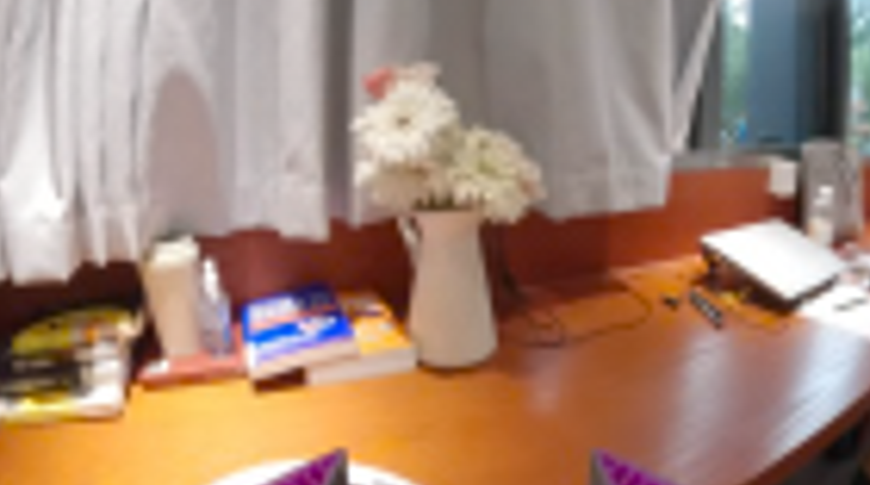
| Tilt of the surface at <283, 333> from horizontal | 4 degrees |
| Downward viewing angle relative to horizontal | 17 degrees |
